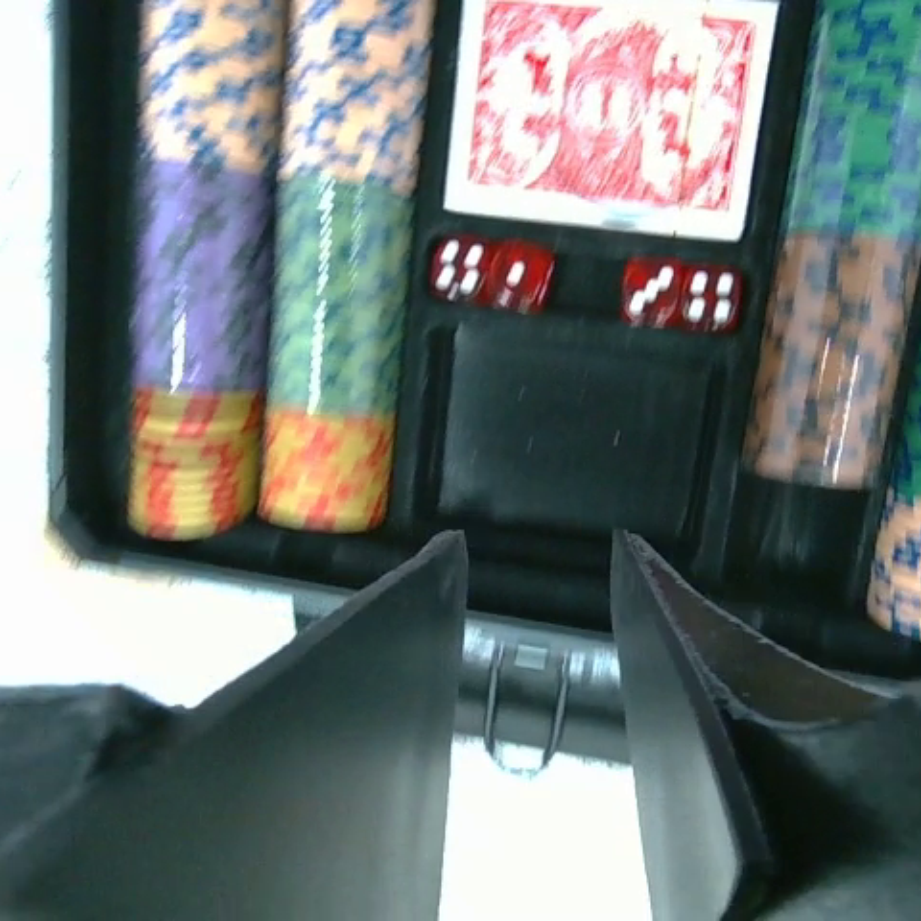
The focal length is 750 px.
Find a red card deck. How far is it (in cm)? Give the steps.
Location: (603, 114)
Edge pixels: (454, 92), (758, 122)
Span in pixels = √((758 − 454)² + (122 − 92)²) = 305 px
Actual span ≈ 9.0 cm
Depth = focal length × actual span / span in pixels = 750 × 9.0 / 305 = 22.1 cm
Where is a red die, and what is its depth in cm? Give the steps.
Location: (651, 279)
Edge pixels: (651, 325), (655, 257)
Span in pixels = √((655 − 651)² + (325 − 257)²) = 68 px
Actual span ≈ 2.0 cm
Depth = focal length × actual span / span in pixels = 750 × 2.0 / 68 = 22.1 cm
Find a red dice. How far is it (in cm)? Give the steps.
Location: (522, 267)
Edge pixels: (510, 309), (527, 242)
Span in pixels = √((527 − 510)² + (309 − 242)²) = 69 px
Actual span ≈ 2.1 cm
Depth = focal length × actual span / span in pixels = 750 × 2.1 / 69 = 22.8 cm
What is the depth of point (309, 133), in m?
0.210
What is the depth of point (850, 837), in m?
0.043
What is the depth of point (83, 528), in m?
0.240
